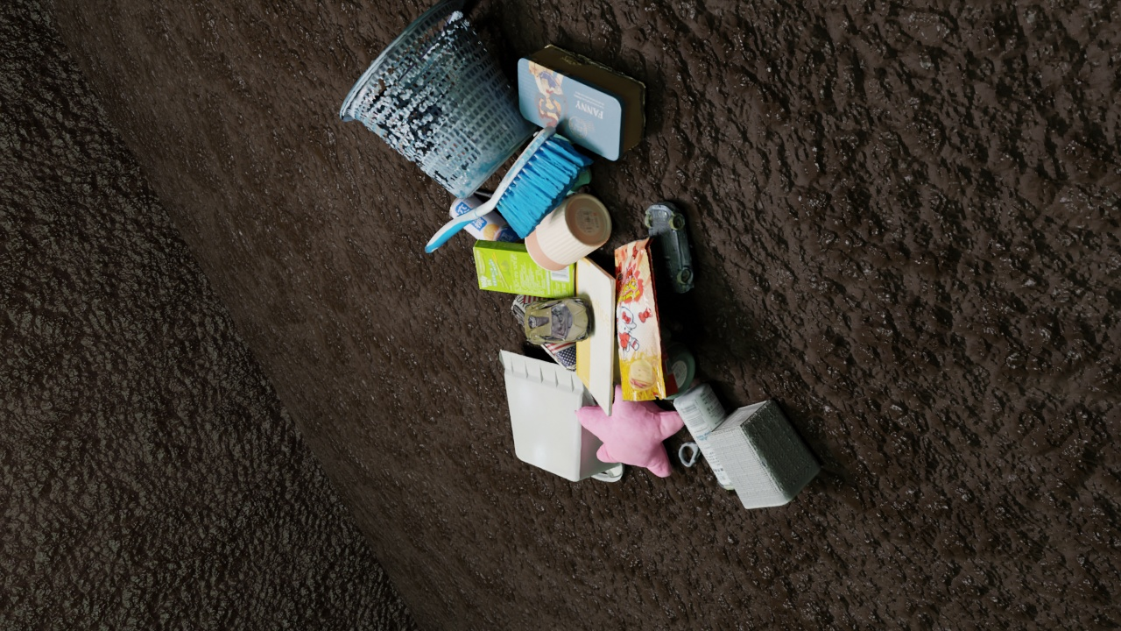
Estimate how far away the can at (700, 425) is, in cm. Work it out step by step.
Edges: (678, 395), (733, 490)
Real size ~ 15.4 cm
Size in pixels = sqrt((733 - 678)**2 + (490 - 395)**2) = 110 px
Focal length ~ 800 px
Depth = focal length * real size / size in pixels = 800 * 15.4 / 110 = 112.0 cm
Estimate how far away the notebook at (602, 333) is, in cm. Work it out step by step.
Edges: (597, 264), (598, 406)
Real size ~ 20.5 cm
Size in pixels = sqrt((598 - 597)**2 + (406 - 264)**2) = 142 px
Depth = focal length * real size / size in pixels = 800 * 20.5 / 142 = 115.5 cm
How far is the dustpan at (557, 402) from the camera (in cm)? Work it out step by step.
Edges: (501, 350), (618, 479)
Real size ~ 31.2 cm
Size in pixels = sqrt((618 - 501)**2 + (479 - 350)**2) = 174 px
Depth = focal length * real size / size in pixels = 800 * 31.2 / 174 = 143.4 cm
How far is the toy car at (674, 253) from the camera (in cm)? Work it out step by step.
Edges: (653, 204), (692, 287)
Real size ~ 11.8 cm
Size in pixels = sqrt((692 - 653)**2 + (287 - 204)**2) = 92 px
Depth = focal length * real size / size in pixels = 800 * 11.8 / 92 = 102.6 cm
